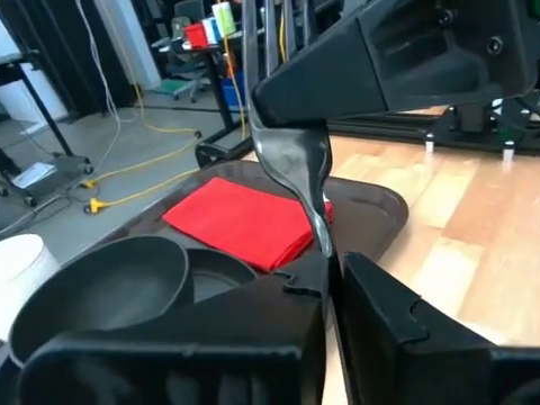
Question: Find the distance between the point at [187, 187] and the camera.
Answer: 59.1 centimeters.

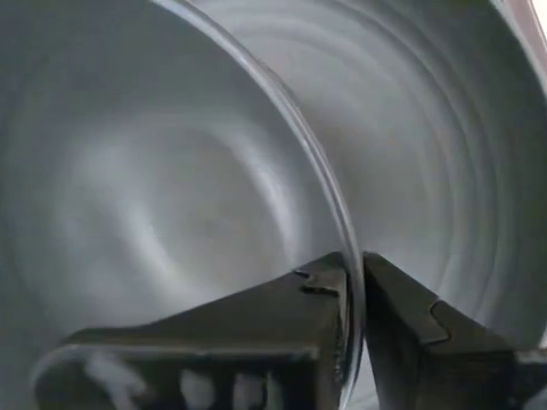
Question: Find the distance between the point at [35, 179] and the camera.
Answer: 14.4 centimeters.

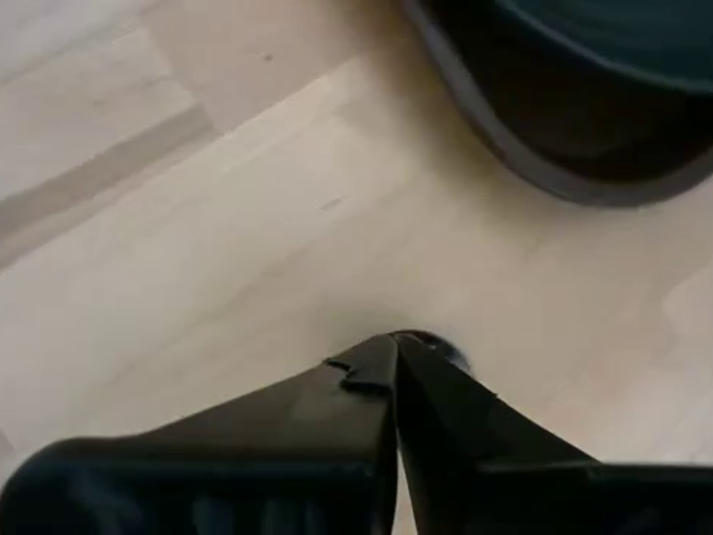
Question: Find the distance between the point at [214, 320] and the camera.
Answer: 15.5 centimeters.

